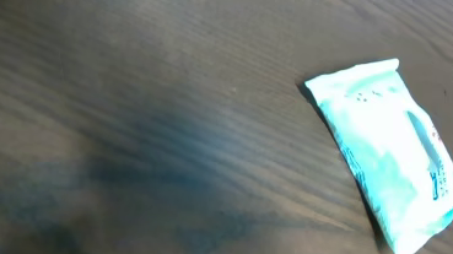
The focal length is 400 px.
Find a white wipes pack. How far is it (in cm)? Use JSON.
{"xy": [389, 141], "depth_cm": 24.5}
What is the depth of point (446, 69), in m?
0.337
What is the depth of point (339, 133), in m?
0.254
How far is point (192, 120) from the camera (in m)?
0.226
